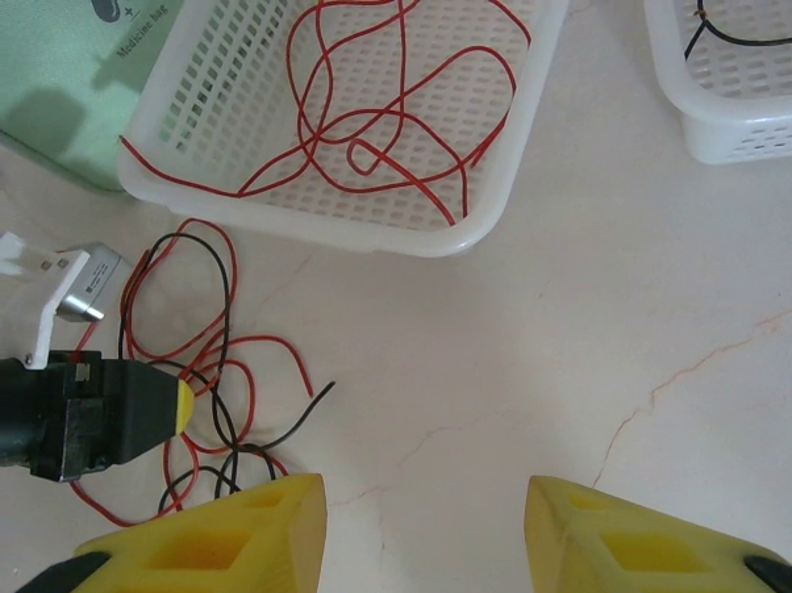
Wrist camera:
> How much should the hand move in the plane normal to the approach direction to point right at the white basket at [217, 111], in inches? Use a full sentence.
Aligning the claw with the white basket at [217, 111] in gripper coordinates takes 6.2 inches left and 1.4 inches up.
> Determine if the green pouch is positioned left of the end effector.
yes
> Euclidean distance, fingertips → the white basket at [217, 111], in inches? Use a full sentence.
The distance from the fingertips to the white basket at [217, 111] is 15.0 inches.
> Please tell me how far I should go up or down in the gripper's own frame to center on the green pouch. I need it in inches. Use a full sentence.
The vertical component of the green pouch's offset from the gripper axis, in the wrist image, is 2.8 inches up.
